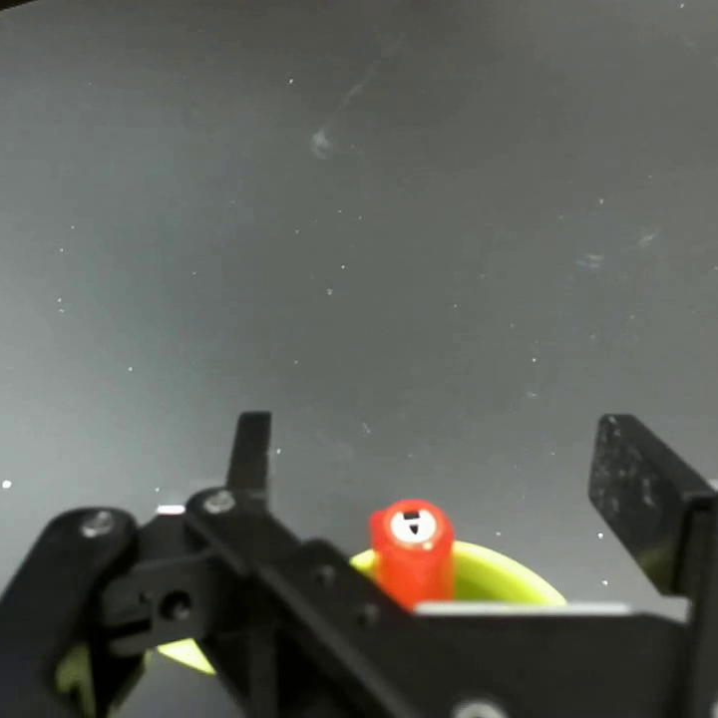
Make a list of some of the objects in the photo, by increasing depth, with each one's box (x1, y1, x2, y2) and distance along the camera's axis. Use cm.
1. red marker: [370, 500, 455, 610]; 15.5 cm
2. yellow-green bowl: [158, 541, 566, 674]; 17.8 cm

